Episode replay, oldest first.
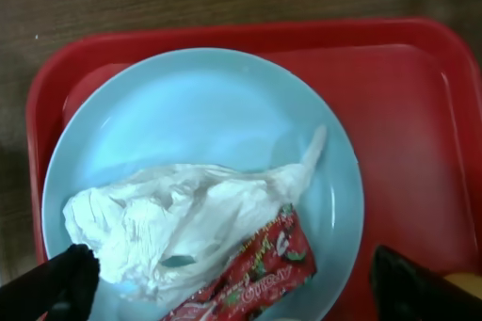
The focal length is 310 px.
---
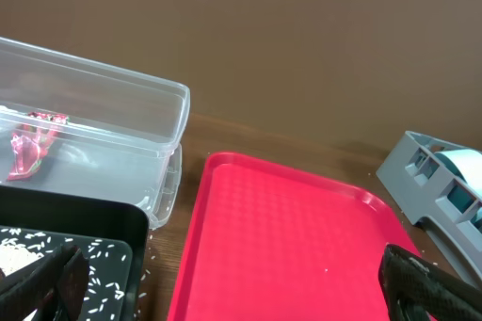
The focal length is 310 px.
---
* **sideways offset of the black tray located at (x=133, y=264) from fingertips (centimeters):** 9.2 to the left
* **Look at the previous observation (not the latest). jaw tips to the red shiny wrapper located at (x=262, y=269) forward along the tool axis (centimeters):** 4.8
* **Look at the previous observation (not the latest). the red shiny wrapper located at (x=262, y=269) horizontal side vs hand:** right
